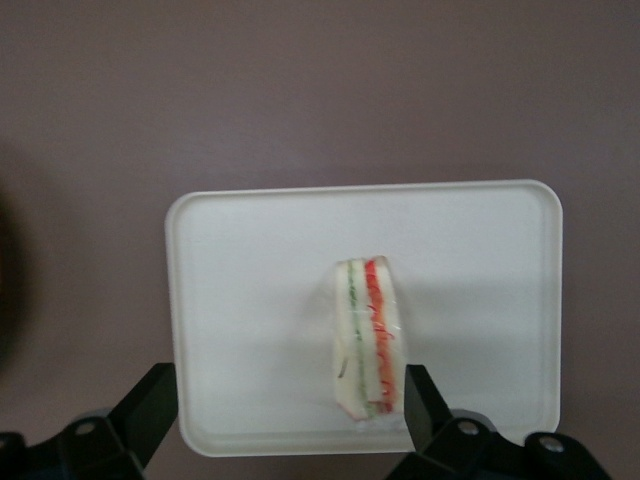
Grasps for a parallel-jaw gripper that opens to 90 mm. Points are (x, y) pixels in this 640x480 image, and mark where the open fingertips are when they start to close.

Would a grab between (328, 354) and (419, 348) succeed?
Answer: Yes

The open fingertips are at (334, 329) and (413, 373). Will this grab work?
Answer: No

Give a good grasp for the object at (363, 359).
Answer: [[326, 357], [422, 352]]

